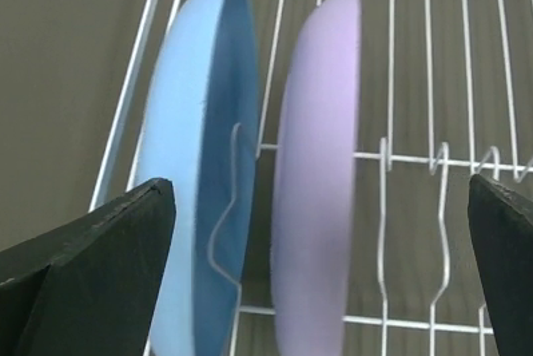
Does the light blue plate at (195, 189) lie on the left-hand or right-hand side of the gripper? Left.
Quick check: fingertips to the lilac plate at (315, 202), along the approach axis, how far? 1.2 cm.
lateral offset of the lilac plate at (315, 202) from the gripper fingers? Left by 0.1 cm.
